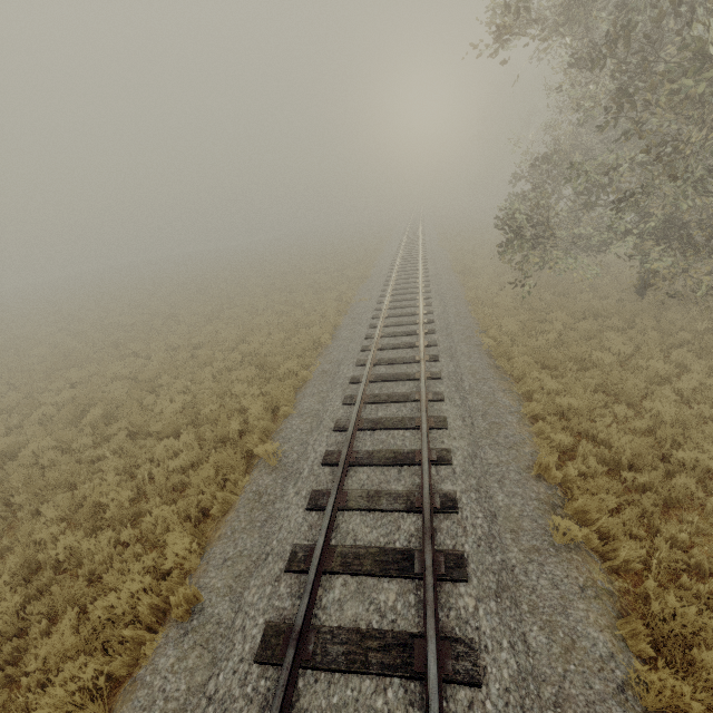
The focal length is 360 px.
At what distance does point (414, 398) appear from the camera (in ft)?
28.3

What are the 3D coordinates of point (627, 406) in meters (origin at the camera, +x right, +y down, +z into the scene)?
(6.35, 1.16, 8.34)

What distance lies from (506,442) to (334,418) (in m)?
3.76

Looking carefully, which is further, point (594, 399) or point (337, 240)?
point (337, 240)

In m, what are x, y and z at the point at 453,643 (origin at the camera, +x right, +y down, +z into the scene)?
(1.08, 3.18, 3.95)

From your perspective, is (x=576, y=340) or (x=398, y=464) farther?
(x=576, y=340)

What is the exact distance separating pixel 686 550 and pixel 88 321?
29.0 m

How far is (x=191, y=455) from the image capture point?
845cm

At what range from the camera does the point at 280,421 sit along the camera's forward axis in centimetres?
926

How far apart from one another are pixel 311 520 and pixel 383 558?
140 centimetres

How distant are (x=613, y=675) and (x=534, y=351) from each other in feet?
27.9

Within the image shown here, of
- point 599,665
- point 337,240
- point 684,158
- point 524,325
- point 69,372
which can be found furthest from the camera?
point 337,240

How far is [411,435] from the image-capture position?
7473 mm

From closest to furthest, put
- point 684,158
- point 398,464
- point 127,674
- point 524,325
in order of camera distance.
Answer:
point 127,674 < point 398,464 < point 684,158 < point 524,325

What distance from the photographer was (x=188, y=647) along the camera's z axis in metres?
4.49

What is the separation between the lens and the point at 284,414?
365 inches

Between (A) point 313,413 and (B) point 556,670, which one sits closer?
(B) point 556,670

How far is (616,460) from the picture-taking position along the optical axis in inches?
264

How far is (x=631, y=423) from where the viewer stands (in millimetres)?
7855

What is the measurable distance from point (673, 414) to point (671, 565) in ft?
11.6

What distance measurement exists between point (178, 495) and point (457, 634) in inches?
233

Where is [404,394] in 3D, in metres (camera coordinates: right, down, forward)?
(1.20, 0.95, 8.84)
